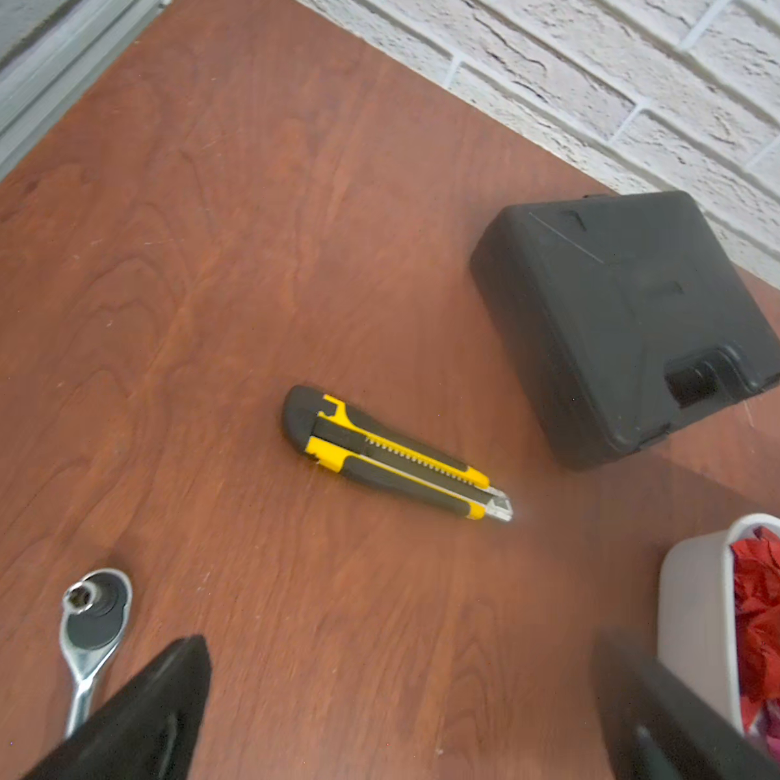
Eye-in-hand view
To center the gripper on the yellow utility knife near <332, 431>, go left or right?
left
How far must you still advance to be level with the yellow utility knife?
~169 mm
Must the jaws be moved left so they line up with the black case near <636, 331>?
no
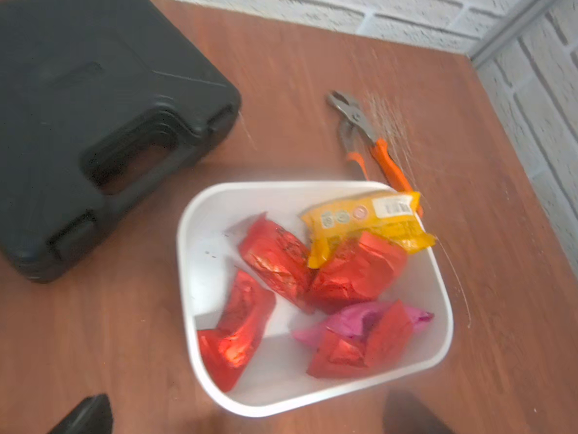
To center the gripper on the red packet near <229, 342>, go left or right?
left
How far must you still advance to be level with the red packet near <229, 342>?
~125 mm
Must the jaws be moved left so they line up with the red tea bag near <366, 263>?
no
